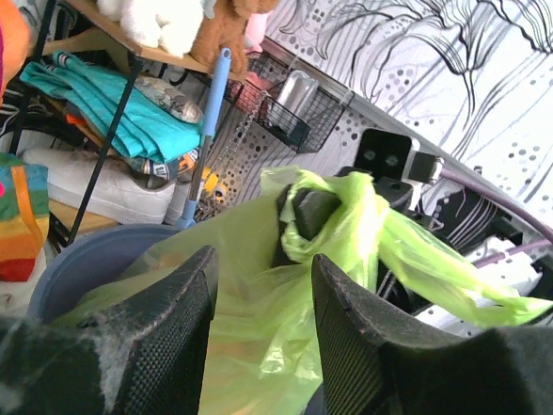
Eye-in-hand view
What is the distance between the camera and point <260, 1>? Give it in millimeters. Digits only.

649

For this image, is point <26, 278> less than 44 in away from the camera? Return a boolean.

True

